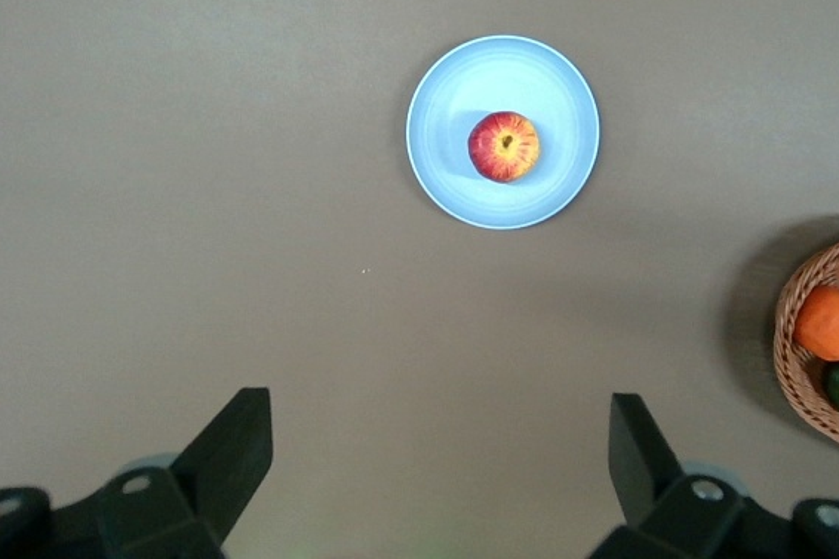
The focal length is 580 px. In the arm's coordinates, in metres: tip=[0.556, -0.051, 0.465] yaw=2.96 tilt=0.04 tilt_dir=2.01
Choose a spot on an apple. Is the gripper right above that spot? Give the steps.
Apple: at (504, 144)
Where the gripper would land: (459, 220)
Gap right in the image: about 0.046 m
Gap up in the image: about 0.079 m
Image right, in the arm's axes = (cos(yaw), sin(yaw)) = (cos(2.96), sin(2.96)) = (-0.984, 0.181)
Image up, in the arm's axes = (-sin(yaw), cos(yaw)) = (-0.181, -0.984)
Move = gap right * image right + gap up * image up = 0.046 * (-0.984, 0.181) + 0.079 * (-0.181, -0.984) = (-0.060, -0.069) m
Goal = tip + move = (0.556, -0.051) + (-0.060, -0.069) = (0.496, -0.120) m
Length of the move = sqrt((-0.060)^2 + (-0.069)^2) = 0.091 m
Lined up (within 0.02 m)? 0.091 >= 0.02, so no
